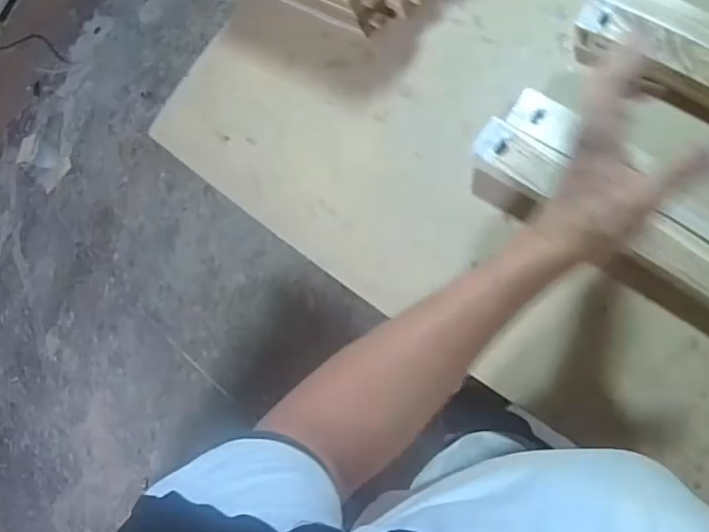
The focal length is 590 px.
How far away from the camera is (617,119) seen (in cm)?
35.6

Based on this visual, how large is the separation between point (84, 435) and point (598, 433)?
66.57 inches

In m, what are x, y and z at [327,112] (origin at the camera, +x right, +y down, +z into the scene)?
(-0.038, -0.176, 0.668)

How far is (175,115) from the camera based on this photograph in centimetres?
73.3

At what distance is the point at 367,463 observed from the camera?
14.06 inches

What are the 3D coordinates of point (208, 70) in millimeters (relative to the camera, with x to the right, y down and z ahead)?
(-205, -253, 730)

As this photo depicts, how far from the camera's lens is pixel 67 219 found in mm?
1805

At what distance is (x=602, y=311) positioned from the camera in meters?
0.537

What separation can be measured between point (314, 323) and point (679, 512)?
1221mm

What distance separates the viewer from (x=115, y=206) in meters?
1.742

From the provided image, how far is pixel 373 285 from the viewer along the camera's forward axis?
0.603 m

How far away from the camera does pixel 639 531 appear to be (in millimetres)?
265

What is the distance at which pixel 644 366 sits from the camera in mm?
519

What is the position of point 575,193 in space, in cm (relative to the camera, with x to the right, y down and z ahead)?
(14.6, -5.0, 37.1)

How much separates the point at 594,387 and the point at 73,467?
5.821 feet
